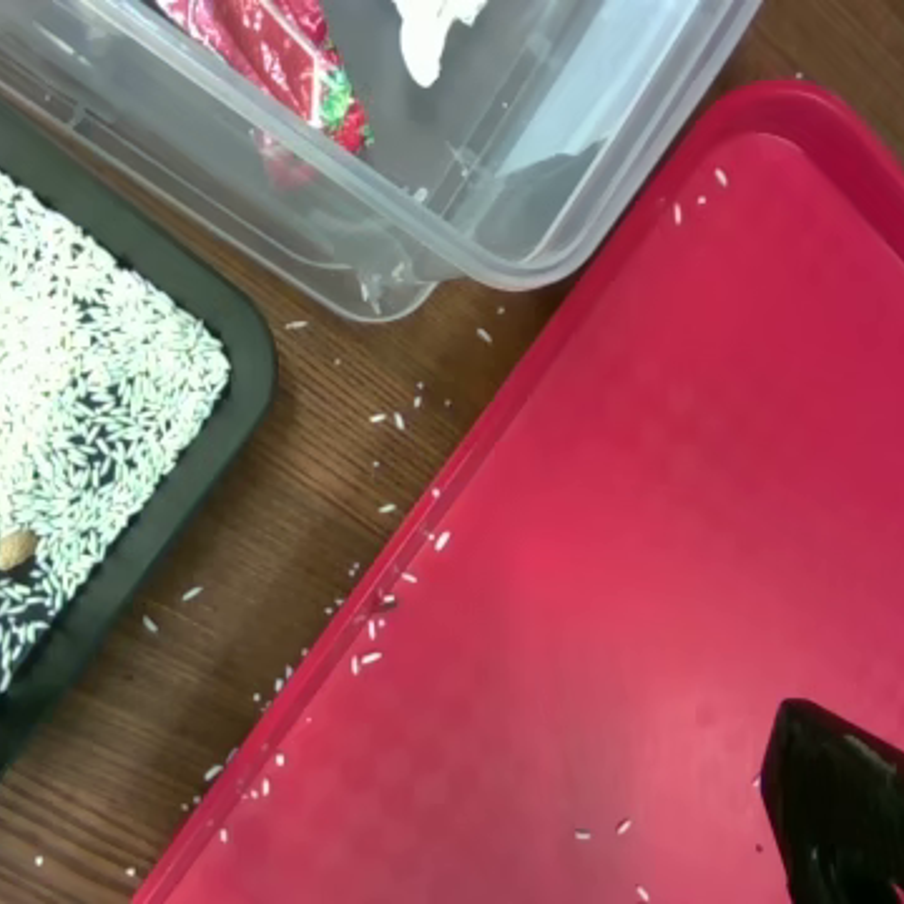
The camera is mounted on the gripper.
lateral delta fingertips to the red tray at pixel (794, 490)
About 16.3 cm right.

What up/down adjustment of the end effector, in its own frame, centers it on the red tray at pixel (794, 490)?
Move 7.9 cm down.

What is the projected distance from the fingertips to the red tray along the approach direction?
Approx. 20.7 cm.

